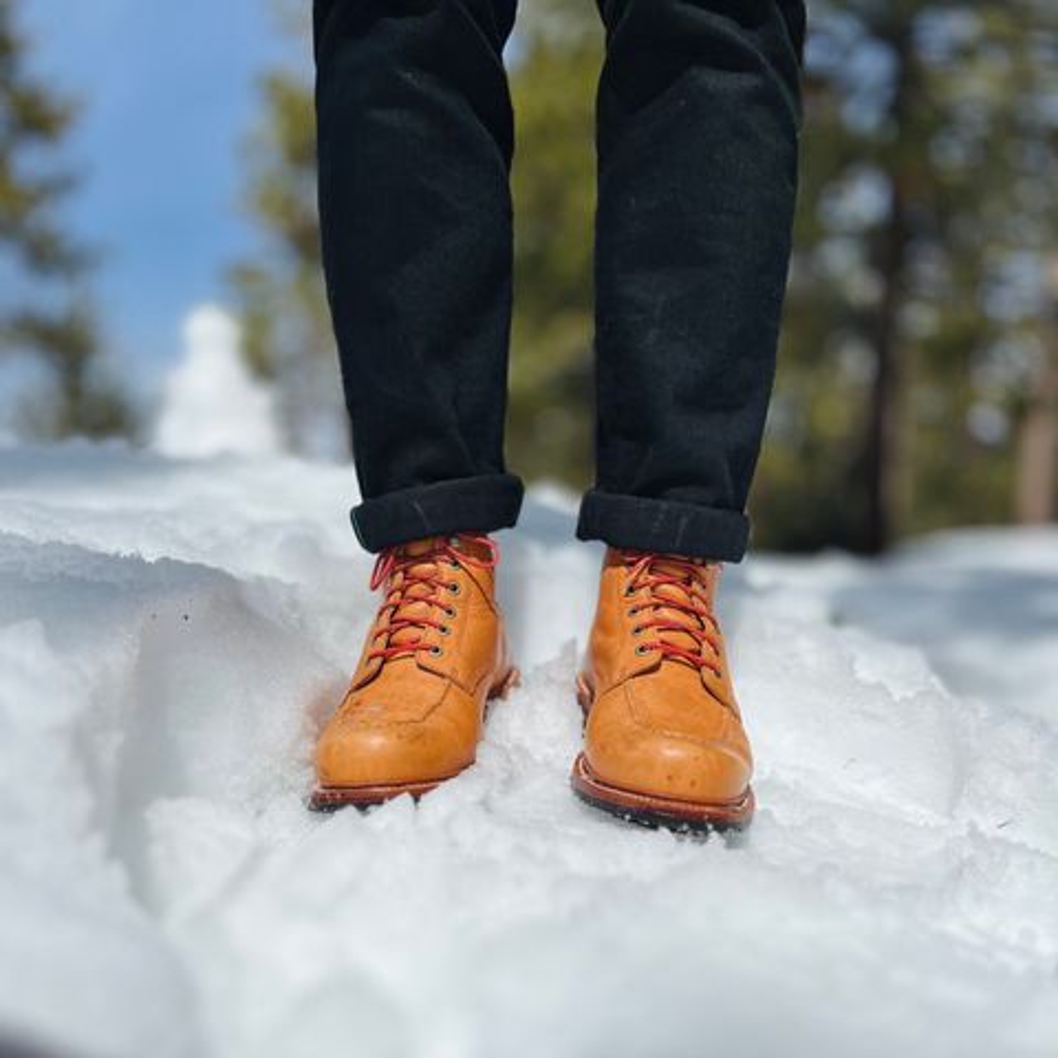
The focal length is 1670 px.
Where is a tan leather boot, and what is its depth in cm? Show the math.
Location: (662, 699)
Edges: (644, 554), (677, 827)
Size in pixels = sqrt((677 - 644)^2 + (827 - 554)^2) = 275 px
Actual size ≈ 18.4 cm
Distance from the camera = focal length * actual size / size in pixels = 1670 * 18.4 / 275 = 111.7 cm
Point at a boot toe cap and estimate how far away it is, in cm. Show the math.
Location: (666, 763)
Edges: (585, 748), (748, 779)
Size in pixels = sqrt((748 - 585)^2 + (779 - 748)^2) = 166 px
Actual size ≈ 10.6 cm
Distance from the camera = focal length * actual size / size in pixels = 1670 * 10.6 / 166 = 106.6 cm
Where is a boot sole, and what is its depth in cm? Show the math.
Location: (397, 790)
Edges: (309, 810), (521, 679)
Size in pixels = sqrt((521 - 309)^2 + (810 - 679)^2) = 249 px
Actual size ≈ 15.8 cm
Distance from the camera = focal length * actual size / size in pixels = 1670 * 15.8 / 249 = 106.0 cm
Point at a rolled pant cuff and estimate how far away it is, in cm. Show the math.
Location: (664, 525)
Edges: (580, 514), (748, 538)
Size in pixels = sqrt((748 - 580)^2 + (538 - 514)^2) = 170 px
Actual size ≈ 11.8 cm
Distance from the camera = focal length * actual size / size in pixels = 1670 * 11.8 / 170 = 115.9 cm
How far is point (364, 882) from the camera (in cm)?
94.1
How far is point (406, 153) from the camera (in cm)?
113.2
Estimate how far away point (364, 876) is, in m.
0.946
